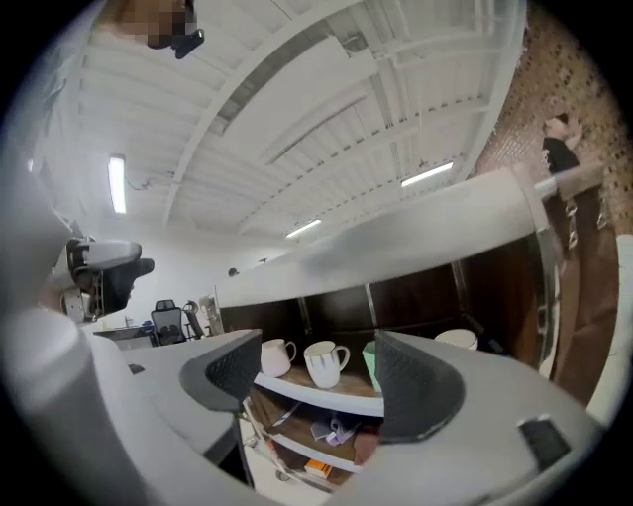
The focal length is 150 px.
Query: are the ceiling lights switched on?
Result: yes, the ceiling lights are on.
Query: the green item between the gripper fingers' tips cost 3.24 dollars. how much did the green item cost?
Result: the green item cost 3.24 dollars.
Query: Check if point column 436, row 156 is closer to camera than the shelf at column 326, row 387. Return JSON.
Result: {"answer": false}
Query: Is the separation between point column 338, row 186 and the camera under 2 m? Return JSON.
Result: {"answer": false}
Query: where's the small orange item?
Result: the orange item is on a lower shelf, beneath the one with the mugs.
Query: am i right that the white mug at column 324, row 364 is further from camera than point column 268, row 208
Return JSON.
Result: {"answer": false}
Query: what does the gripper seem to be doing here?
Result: reaching for a mug
